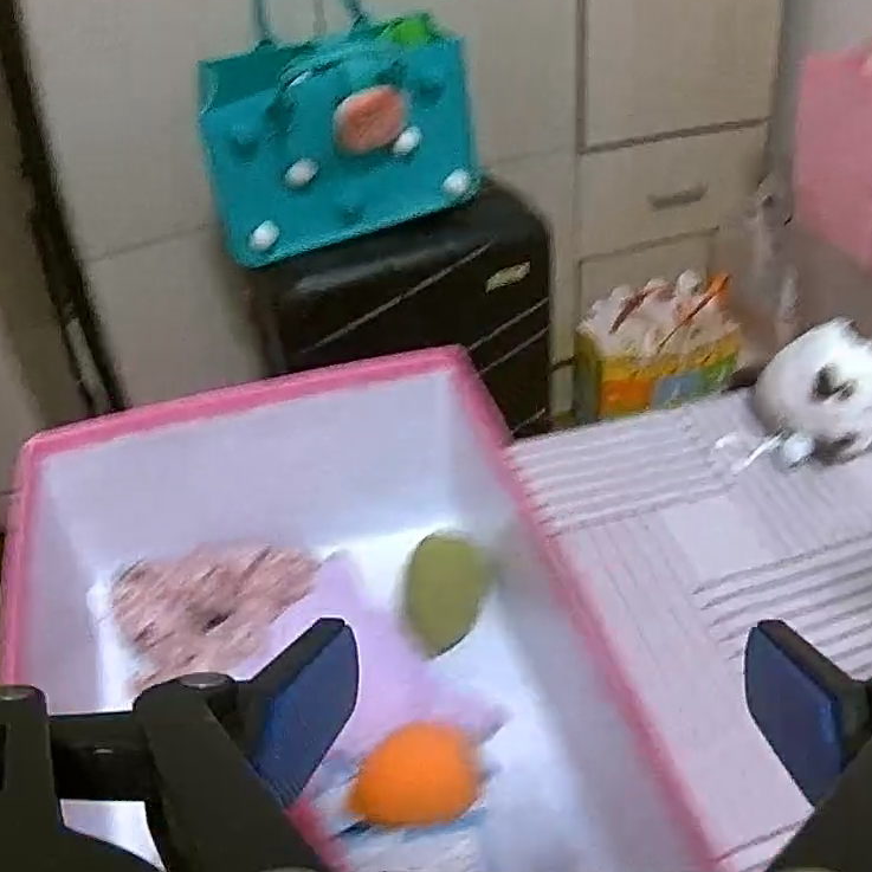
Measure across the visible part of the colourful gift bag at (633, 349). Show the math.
True span ≈ 26.8 cm
Endpoints: (575, 365), (735, 321)
Span in the image = √((735 − 575)² + (365 − 321)²) = 166 px
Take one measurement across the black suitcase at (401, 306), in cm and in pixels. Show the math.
True span ≈ 36.6 cm
Endpoints: (249, 308), (552, 306)
Span in the image = √((552 − 249)² + (308 − 306)²) = 303 px
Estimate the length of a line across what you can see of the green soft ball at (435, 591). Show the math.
True span ≈ 3.9 cm
Endpoints: (403, 577), (481, 611)
Span in the image = √((481 − 403)² + (611 − 577)²) = 85 px
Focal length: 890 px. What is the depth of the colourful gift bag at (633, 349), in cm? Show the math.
Distance from the camera = focal length × true span ÷ span in the image = 890 × 26.8 ÷ 166 = 143.7 cm
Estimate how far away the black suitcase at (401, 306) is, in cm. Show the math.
Distance from the camera = focal length × true span ÷ span in the image = 890 × 36.6 ÷ 303 = 107.5 cm
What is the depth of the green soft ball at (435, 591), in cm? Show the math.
Distance from the camera = focal length × true span ÷ span in the image = 890 × 3.9 ÷ 85 = 40.8 cm
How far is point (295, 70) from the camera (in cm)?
82.4
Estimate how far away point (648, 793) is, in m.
0.26
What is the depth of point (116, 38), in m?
0.86
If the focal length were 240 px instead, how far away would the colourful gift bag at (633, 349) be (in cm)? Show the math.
Distance from the camera = focal length × true span ÷ span in the image = 240 × 26.8 ÷ 166 = 38.7 cm
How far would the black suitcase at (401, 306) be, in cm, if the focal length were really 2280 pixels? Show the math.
Distance from the camera = focal length × true span ÷ span in the image = 2280 × 36.6 ÷ 303 = 275.4 cm
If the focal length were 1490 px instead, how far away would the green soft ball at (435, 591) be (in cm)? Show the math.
Distance from the camera = focal length × true span ÷ span in the image = 1490 × 3.9 ÷ 85 = 68.4 cm
